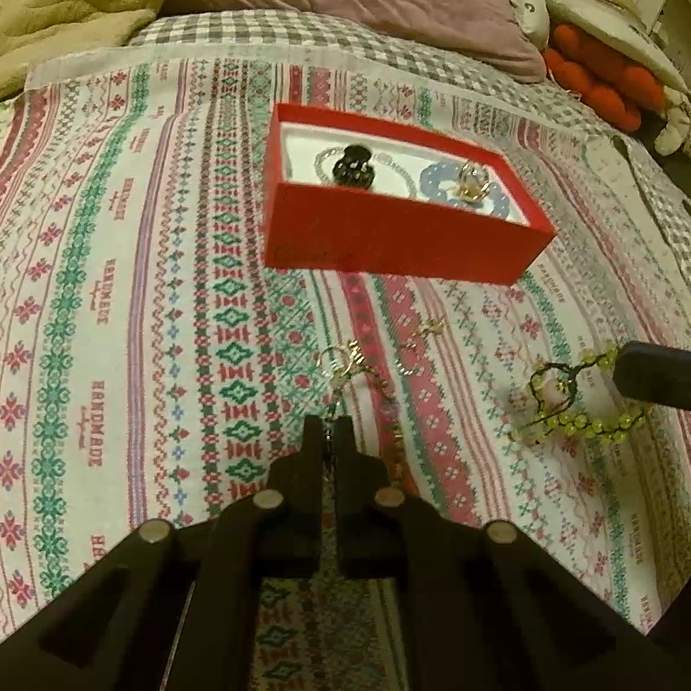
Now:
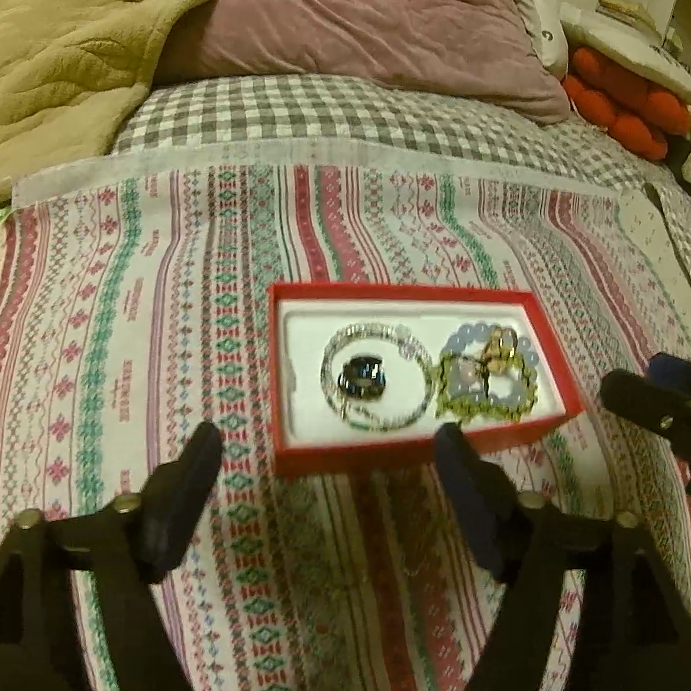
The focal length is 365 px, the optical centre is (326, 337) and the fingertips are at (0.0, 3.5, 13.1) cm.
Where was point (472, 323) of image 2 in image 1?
[447, 162]
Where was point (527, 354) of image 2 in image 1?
[498, 194]
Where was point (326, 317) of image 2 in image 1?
[319, 138]
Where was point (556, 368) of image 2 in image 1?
[523, 204]
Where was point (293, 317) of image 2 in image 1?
[290, 134]
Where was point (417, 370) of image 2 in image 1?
[401, 182]
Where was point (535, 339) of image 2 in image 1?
[504, 189]
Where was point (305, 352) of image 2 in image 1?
[301, 153]
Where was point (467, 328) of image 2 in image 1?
[443, 164]
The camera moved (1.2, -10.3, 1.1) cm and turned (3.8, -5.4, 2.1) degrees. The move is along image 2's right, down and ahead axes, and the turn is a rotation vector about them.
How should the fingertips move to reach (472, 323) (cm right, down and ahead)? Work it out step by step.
In image 1: (447, 162)
Lens distortion: too large to triangulate
Depth by eye ≈ 22.2 cm
Right of the camera ≈ 9.4 cm
Down from the camera ≈ -0.9 cm
From the fingertips = (right, down, depth) − fingertips = (9.4, -0.9, 22.2) − (0.0, 3.5, 13.1) = (9.4, -4.4, 9.1) cm
Is that point where the fingertips would close? no
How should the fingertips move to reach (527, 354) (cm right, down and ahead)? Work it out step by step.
In image 1: (498, 194)
Lens distortion: too large to triangulate
Depth by eye ≈ 21.0 cm
Right of the camera ≈ 13.0 cm
Down from the camera ≈ 1.1 cm
From the fingertips = (right, down, depth) − fingertips = (13.0, 1.1, 21.0) − (0.0, 3.5, 13.1) = (13.0, -2.4, 7.9) cm
Is that point where the fingertips would close? no
